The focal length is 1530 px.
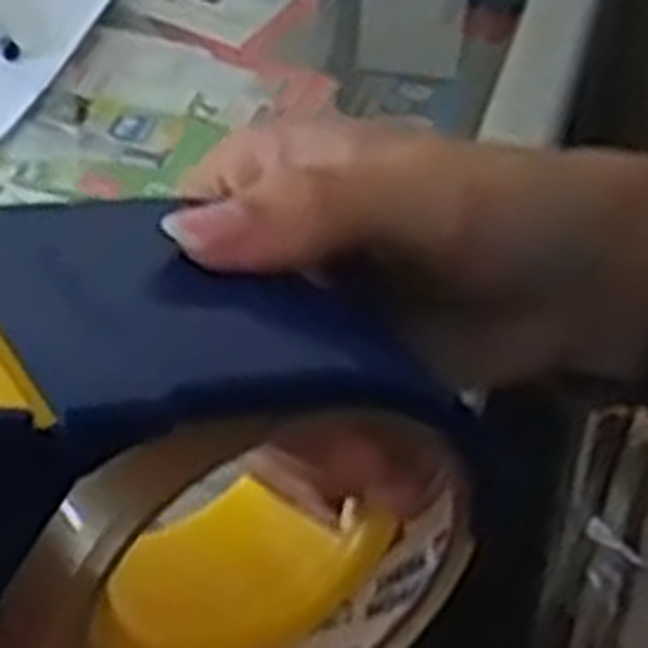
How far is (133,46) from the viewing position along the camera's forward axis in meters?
0.672

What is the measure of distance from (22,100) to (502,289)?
1.168 feet

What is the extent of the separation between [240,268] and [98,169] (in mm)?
336

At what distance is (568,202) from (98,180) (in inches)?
11.79

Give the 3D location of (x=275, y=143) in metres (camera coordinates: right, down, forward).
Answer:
(-0.010, -0.035, 0.296)

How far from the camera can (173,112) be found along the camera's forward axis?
621 millimetres

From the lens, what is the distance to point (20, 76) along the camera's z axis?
62.6 centimetres

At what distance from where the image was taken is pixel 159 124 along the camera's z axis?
61.3 centimetres

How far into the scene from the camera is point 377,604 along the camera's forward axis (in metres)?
0.303

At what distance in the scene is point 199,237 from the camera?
25.3 cm

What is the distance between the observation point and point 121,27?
683 mm

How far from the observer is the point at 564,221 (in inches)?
12.06

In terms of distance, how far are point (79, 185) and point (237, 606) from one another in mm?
305

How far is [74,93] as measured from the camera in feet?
2.051

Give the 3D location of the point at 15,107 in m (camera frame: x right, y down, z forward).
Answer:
(-0.124, -0.087, 0.607)

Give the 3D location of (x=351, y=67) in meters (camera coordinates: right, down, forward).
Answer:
(0.015, -0.144, 0.859)
